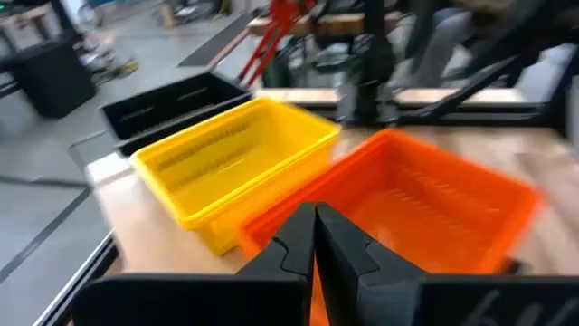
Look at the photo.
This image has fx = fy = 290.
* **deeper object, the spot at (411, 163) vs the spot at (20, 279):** the spot at (20, 279)
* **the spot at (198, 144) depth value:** 29.1 cm
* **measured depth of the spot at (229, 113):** 29.8 cm
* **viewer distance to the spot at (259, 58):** 55.2 cm
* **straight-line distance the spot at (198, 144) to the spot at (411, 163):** 19.8 cm
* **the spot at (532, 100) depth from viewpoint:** 61.3 cm
